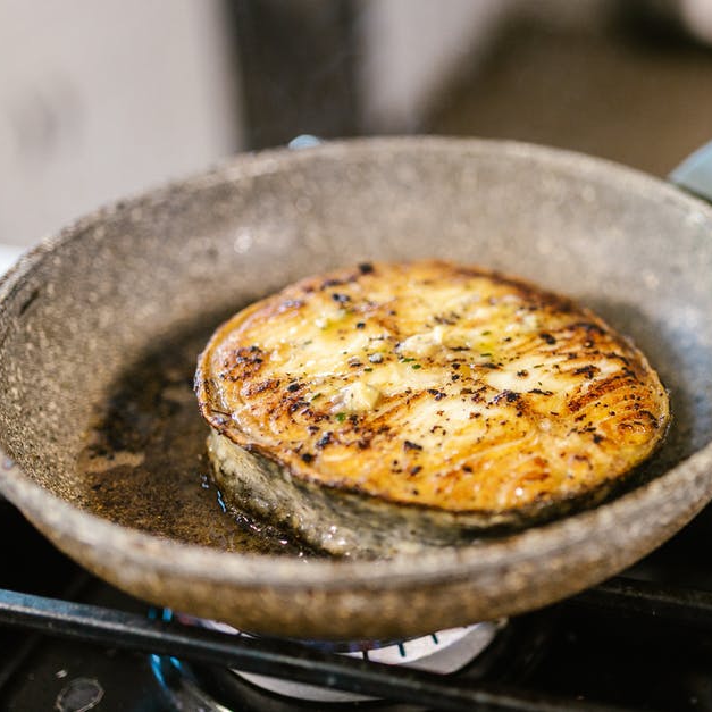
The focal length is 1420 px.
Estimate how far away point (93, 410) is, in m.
0.452
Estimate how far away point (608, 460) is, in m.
0.382
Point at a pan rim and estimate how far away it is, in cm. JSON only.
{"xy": [402, 567], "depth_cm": 31.2}
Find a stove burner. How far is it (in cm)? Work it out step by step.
Position in the image: (376, 651)
Opposite edges: (155, 678), (493, 639)
Size in the image = sqrt((493 - 155)**2 + (678 - 639)**2) = 340 px
Physical size ~ 9.4 cm
Distance from the camera = focal length * physical size / size in the image = 1420 * 9.4 / 340 = 39.3 cm
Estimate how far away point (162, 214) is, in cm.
49.3
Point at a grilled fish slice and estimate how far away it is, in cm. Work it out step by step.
Position in the image: (420, 408)
Opposite edges: (204, 408), (666, 404)
Size in the image = sqrt((666 - 204)**2 + (408 - 404)**2) = 462 px
Physical size ~ 13.1 cm
Distance from the camera = focal length * physical size / size in the image = 1420 * 13.1 / 462 = 40.3 cm
